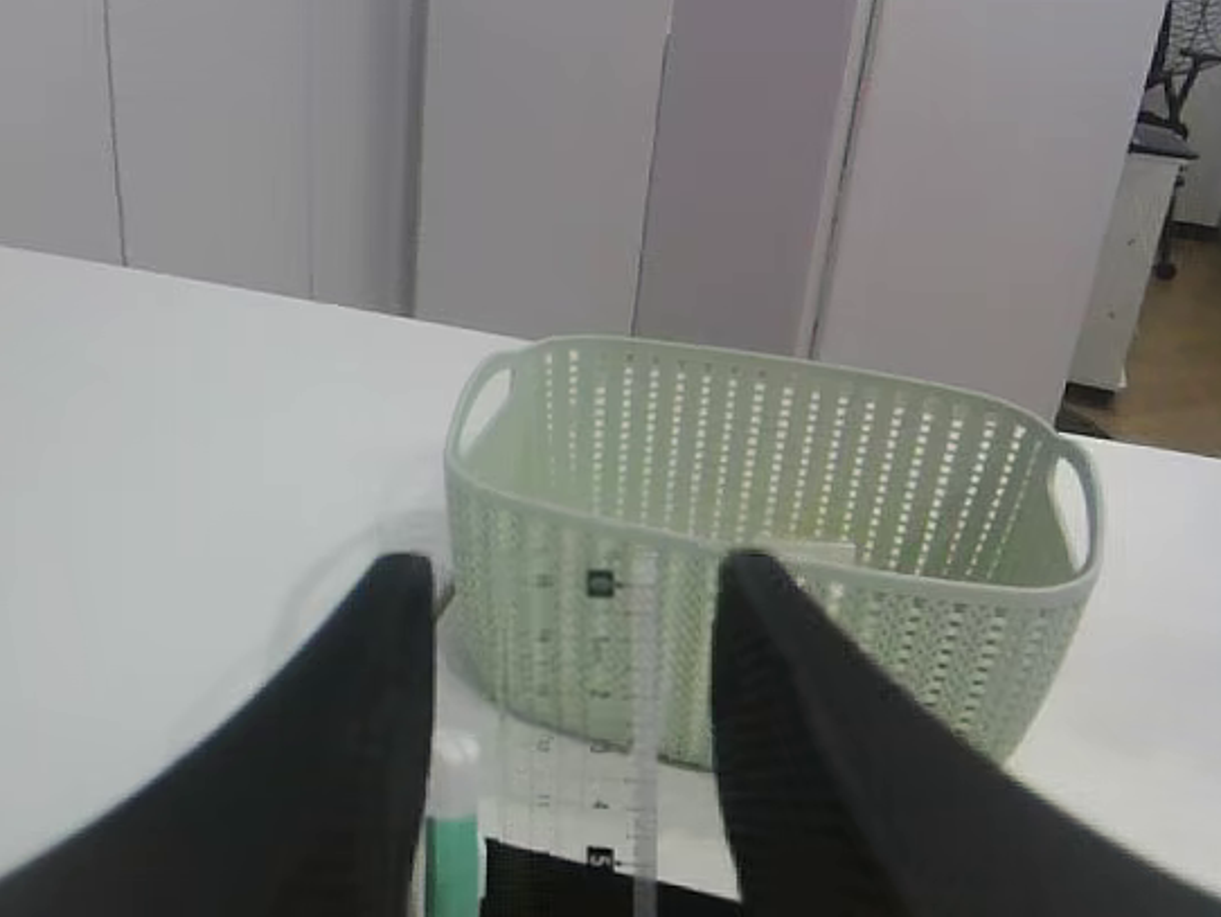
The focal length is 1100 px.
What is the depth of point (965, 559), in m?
0.448
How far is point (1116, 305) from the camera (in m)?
2.547
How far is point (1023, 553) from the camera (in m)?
0.406
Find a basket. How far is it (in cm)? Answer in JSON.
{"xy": [767, 532], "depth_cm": 48.0}
